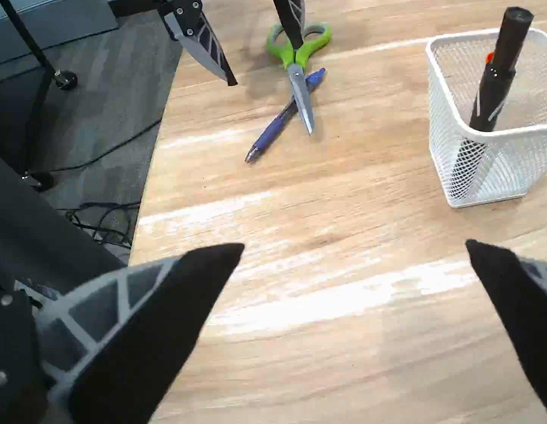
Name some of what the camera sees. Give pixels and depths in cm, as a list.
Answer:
- black marker (499,71): 17.3 cm

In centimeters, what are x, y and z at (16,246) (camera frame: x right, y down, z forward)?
(-33.9, 5.0, 49.6)

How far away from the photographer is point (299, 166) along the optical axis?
0.332 m

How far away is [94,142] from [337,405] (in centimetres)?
151.9

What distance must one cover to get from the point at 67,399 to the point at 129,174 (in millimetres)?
1405

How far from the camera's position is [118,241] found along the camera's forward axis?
120.7cm

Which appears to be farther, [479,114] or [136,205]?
[136,205]

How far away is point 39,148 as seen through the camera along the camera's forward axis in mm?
1547

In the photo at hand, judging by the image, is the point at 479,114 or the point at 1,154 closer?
the point at 479,114

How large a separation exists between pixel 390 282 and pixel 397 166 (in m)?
0.104

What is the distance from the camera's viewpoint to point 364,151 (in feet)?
1.070

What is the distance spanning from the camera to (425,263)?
0.264 metres

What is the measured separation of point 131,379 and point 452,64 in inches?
10.38

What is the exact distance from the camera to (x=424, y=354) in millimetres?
236

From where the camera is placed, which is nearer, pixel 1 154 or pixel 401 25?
pixel 401 25

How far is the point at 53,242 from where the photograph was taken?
1.789ft

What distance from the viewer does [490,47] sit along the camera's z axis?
8.99 inches

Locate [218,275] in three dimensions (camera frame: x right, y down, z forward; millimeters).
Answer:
(-16, 18, 108)
